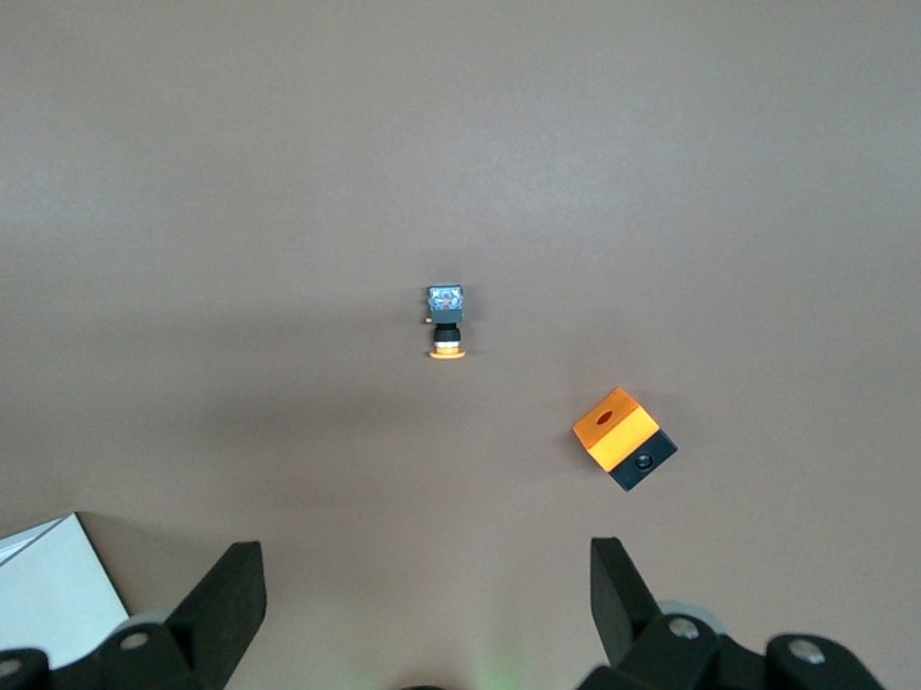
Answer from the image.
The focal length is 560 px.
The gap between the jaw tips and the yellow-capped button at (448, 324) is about 17.2 inches.
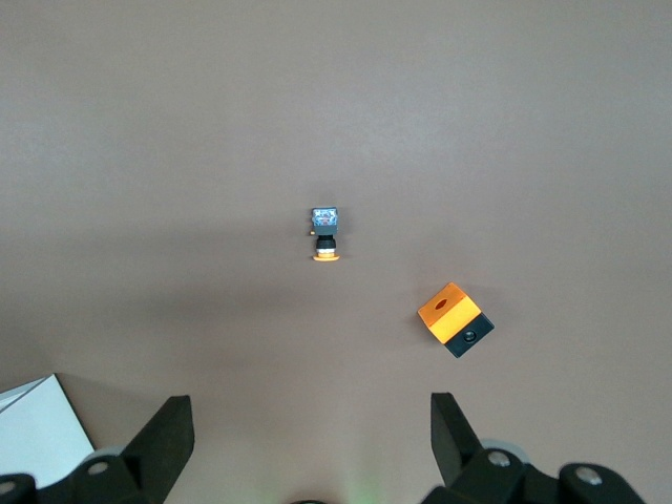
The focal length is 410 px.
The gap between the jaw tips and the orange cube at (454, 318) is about 17.3 inches.
